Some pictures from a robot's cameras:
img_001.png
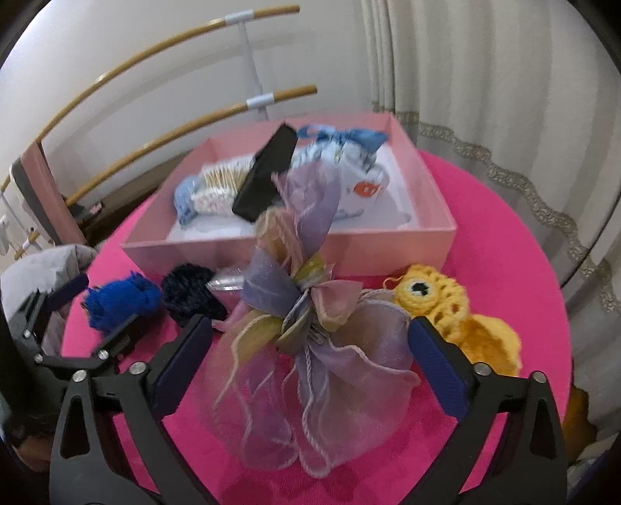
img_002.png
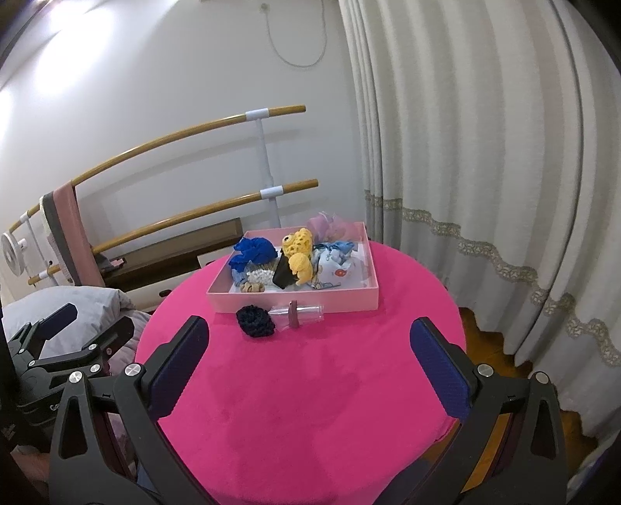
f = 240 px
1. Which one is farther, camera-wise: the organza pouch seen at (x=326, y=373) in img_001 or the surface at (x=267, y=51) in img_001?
surface at (x=267, y=51) in img_001
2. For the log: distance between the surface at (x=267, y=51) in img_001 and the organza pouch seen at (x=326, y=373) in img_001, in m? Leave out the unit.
1.516
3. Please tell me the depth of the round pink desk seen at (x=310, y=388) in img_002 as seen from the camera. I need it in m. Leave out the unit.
0.256
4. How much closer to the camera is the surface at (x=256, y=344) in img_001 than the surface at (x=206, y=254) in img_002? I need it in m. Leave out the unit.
1.258
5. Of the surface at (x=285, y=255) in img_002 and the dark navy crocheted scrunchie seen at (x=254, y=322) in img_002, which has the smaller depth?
dark navy crocheted scrunchie seen at (x=254, y=322) in img_002
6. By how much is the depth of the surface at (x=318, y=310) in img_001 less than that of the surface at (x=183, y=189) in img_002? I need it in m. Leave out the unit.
1.335
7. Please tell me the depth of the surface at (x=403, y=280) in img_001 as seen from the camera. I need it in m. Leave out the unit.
0.135
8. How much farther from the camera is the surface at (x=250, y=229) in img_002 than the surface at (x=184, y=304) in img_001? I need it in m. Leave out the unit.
1.575
